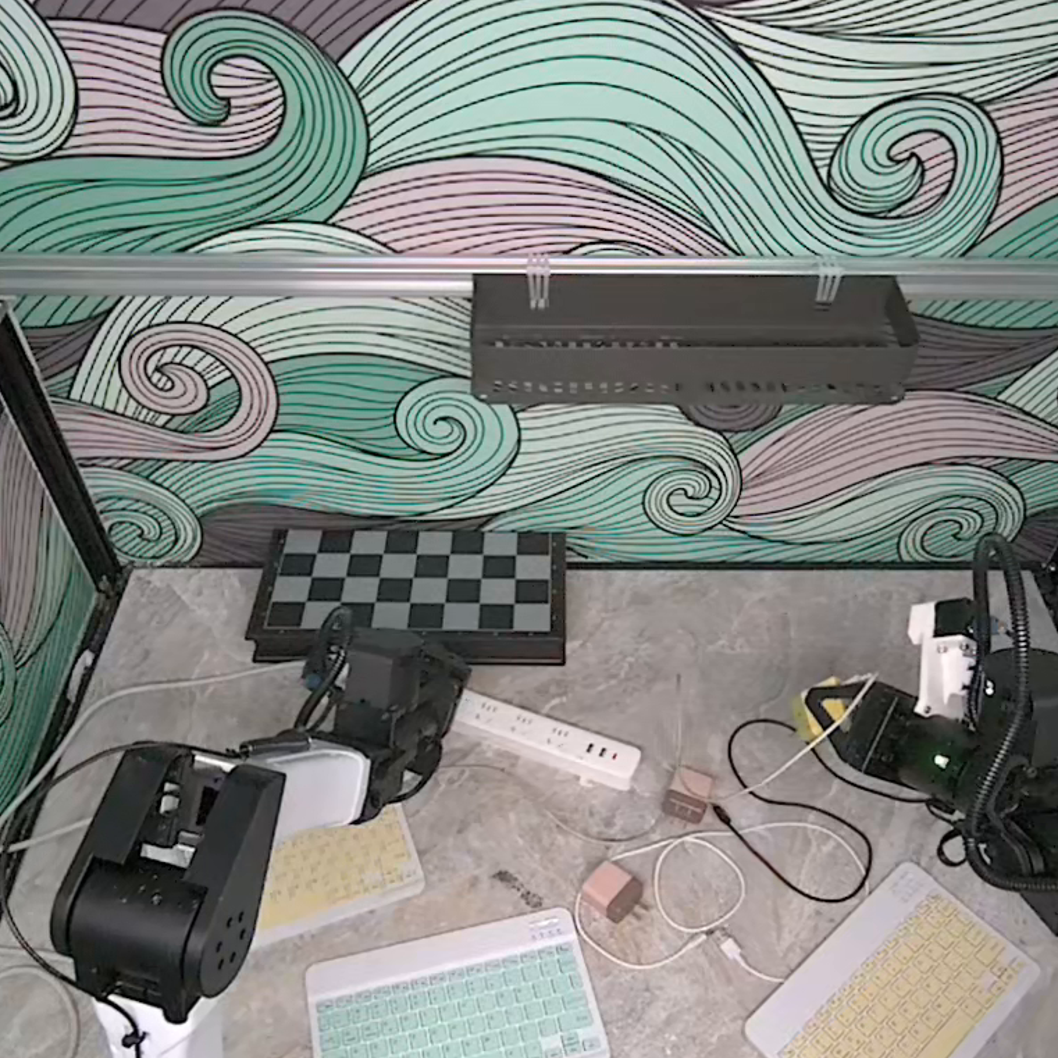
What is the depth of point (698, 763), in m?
1.051
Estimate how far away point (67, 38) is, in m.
0.830
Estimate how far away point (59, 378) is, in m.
1.077
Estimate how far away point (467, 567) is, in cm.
119.4
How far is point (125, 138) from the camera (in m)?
0.879
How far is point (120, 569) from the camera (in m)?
1.268
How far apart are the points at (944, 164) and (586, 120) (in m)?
0.327
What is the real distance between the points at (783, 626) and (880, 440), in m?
0.236
